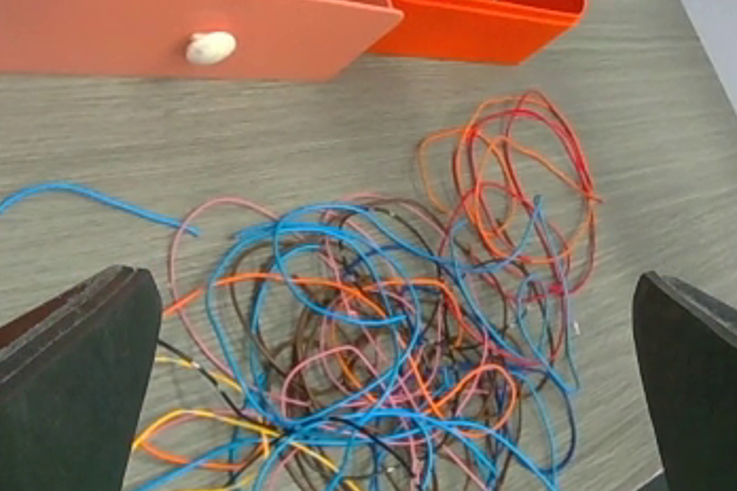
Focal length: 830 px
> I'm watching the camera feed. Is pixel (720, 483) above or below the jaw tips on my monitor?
Below.
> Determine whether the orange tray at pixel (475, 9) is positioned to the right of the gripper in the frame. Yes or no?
Yes.
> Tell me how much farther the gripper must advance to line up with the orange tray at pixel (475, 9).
11.4 inches.
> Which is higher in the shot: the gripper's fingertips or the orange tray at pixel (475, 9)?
The orange tray at pixel (475, 9).
